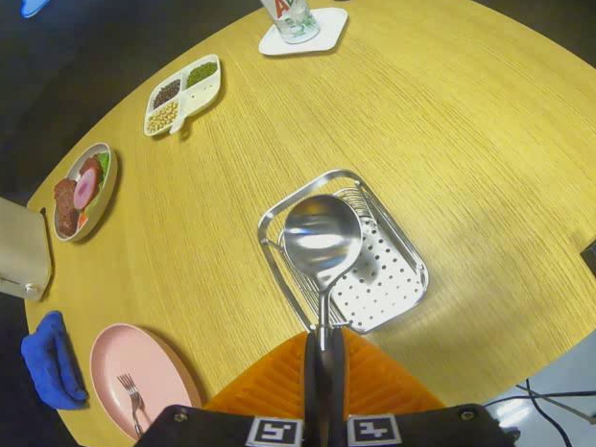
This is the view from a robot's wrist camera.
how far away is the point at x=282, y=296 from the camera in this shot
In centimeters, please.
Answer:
Approximately 28.3 cm.
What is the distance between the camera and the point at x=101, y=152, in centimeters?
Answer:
Approximately 49.6 cm.
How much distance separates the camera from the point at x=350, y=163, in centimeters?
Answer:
Approximately 31.2 cm.
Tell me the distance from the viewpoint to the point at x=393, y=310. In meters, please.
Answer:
Approximately 0.231 m.
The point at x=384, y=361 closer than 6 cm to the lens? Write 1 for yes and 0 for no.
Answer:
0
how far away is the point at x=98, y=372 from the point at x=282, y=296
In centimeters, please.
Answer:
Approximately 30.5 cm.
